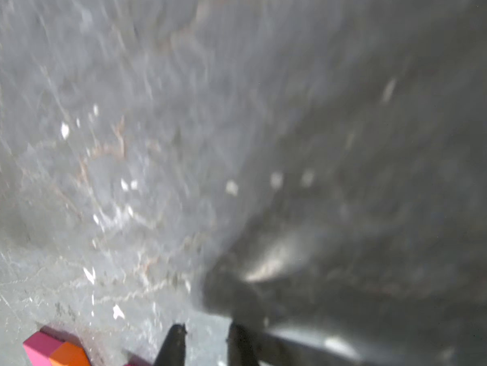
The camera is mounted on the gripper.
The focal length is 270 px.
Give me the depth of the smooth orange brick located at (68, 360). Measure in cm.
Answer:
That's 19.1 cm.
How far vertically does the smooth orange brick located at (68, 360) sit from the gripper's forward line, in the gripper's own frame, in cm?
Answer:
Jog 10.2 cm down.
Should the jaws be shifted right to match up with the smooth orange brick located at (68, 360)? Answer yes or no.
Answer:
No.
